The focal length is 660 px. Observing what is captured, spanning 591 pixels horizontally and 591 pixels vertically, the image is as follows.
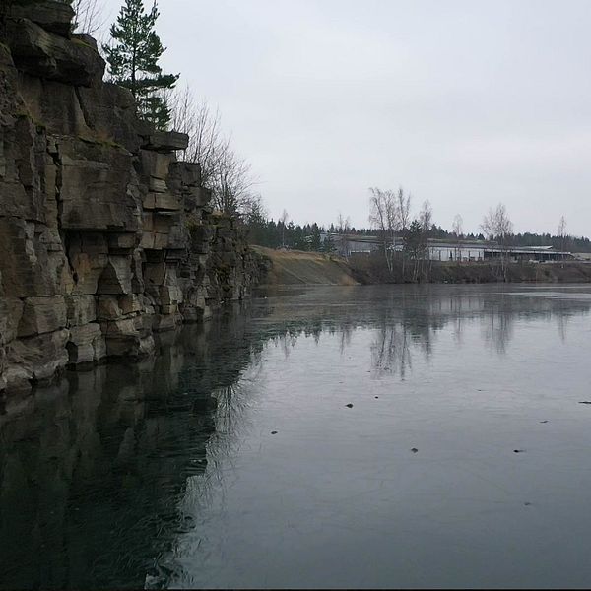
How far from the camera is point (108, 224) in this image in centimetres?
1970

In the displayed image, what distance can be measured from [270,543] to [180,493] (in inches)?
88.0

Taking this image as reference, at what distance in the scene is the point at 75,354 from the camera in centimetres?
1944

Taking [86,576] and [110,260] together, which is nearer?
[86,576]

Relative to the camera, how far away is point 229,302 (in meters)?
53.8

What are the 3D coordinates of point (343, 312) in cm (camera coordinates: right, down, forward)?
(310, 112, 4309)

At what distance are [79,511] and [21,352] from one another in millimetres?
8143

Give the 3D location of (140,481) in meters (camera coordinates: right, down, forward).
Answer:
(-2.43, 2.91, 10.41)

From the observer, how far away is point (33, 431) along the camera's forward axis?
12.9m

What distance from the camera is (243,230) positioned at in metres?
64.7

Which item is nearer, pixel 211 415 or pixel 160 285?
pixel 211 415

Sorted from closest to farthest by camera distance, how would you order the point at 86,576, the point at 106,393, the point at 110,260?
the point at 86,576 → the point at 106,393 → the point at 110,260

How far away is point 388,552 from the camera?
25.5 feet

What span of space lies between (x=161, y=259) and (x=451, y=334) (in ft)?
43.5

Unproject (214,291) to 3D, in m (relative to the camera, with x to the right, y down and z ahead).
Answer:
(-5.61, -0.31, 45.88)

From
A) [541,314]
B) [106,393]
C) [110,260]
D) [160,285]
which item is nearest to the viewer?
[106,393]

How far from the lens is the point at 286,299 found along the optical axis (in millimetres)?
59219

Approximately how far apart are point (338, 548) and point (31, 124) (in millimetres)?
13265

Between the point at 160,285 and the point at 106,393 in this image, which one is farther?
the point at 160,285

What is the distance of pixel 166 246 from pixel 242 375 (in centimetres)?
1026

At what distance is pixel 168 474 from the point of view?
35.1 feet

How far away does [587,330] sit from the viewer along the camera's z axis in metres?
30.3

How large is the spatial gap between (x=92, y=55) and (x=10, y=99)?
512cm
